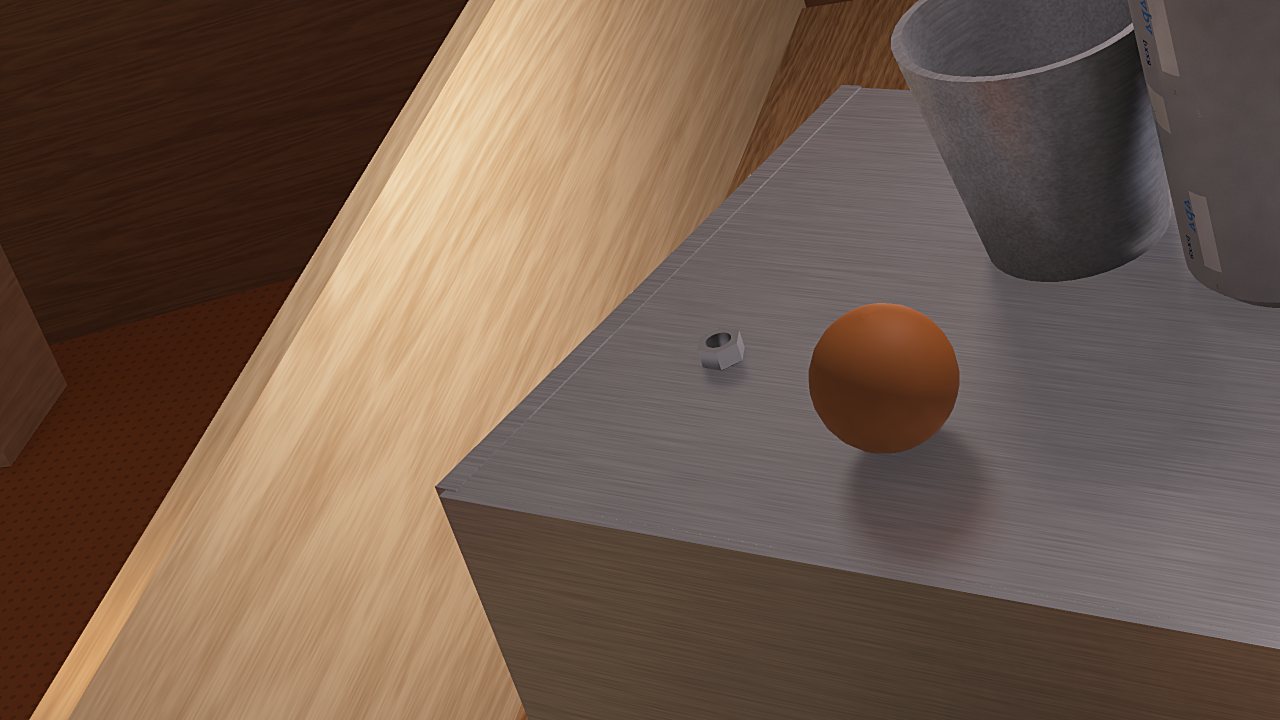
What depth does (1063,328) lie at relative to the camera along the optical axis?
826 millimetres

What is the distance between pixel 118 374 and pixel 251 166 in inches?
13.23

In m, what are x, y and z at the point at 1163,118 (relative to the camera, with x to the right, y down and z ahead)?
(0.148, -0.068, 0.787)

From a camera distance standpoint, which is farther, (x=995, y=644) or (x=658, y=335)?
(x=658, y=335)

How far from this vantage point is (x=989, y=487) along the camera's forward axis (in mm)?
770

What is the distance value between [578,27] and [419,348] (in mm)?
365

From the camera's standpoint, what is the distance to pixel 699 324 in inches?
35.05

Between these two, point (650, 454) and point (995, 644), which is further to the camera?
point (650, 454)

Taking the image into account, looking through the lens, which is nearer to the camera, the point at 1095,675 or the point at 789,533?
the point at 1095,675

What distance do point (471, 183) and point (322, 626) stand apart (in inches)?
13.46

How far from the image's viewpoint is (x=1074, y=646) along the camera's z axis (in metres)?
0.721

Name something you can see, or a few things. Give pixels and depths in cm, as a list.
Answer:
- ball [883,378]: 77.0 cm

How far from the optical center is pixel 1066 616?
716 millimetres

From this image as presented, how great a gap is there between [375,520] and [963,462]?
28.94 inches

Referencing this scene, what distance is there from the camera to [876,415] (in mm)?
773

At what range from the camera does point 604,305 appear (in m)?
1.827

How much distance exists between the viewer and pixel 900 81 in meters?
2.163

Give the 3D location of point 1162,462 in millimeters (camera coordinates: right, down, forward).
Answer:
(142, 28, 756)
